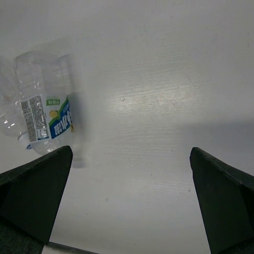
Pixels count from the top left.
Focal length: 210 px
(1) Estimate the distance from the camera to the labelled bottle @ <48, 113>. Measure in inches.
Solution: 12.4 in
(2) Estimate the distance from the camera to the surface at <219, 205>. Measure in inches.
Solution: 3.6 in
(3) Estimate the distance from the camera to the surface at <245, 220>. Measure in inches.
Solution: 2.7 in
